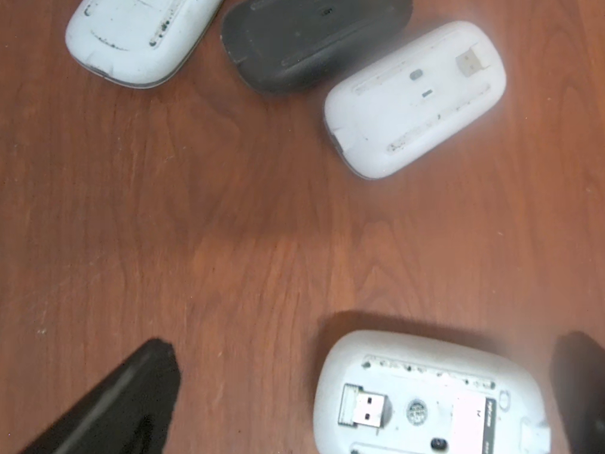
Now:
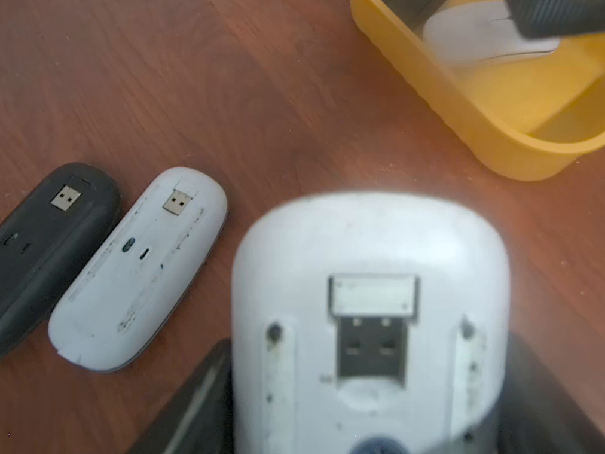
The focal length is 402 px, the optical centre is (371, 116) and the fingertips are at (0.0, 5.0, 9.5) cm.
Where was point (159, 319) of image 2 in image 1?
[414, 160]
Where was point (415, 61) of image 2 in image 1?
out of view
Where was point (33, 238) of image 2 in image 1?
[335, 7]
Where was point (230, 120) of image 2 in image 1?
[520, 4]
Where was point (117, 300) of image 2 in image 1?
[394, 121]
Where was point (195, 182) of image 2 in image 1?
[489, 53]
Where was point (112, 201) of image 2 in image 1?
[407, 17]
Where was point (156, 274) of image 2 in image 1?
[432, 120]
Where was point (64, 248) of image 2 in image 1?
[357, 35]
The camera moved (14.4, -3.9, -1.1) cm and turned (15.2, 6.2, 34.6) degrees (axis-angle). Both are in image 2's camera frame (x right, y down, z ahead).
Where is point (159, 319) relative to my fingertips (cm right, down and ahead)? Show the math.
Same point in image 1: (414, 160)
Lens distortion: small
Without the rotation = (414, 160) rotated by (-15.2, -6.2, -34.6) degrees = (424, 244)
Parallax in x = 424 − 159 = 265 px
Pixels from centre = 424 − 371 = 53 px
Depth = (focal length × move right − pixels from centre × move ahead) / parallax = (402 × 14.4 − 53 × (-1.1)) / 265 = (5788.8 − (-58.3)) / 265 = 5847.1 / 265 = 22.1 cm
Right of the camera ≈ -11.6 cm
Down from the camera ≈ 10.4 cm
From the fingertips = (right, down, depth) − fingertips = (-11.6, 10.4, 22.1) − (0.0, 5.0, 9.5) = (-11.6, 5.4, 12.6) cm
Would closing now pinch that exact spot? no
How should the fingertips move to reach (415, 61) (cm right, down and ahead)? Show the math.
Same point in image 1: out of view, so can't triangulate
Depth by eye ≈ 28.3 cm
Right of the camera ≈ 3.1 cm
Down from the camera ≈ -3.7 cm
From the fingertips = (right, down, depth) − fingertips = (3.1, -3.7, 28.3) − (0.0, 5.0, 9.5) = (3.1, -8.7, 18.8) cm
Would closing now pinch that exact spot? no
